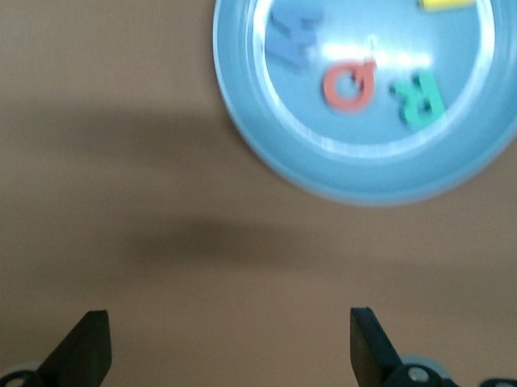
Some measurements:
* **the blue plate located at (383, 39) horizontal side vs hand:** right
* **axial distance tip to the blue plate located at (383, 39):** 0.106 m
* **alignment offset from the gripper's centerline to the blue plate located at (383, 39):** right 0.091 m / up 0.127 m
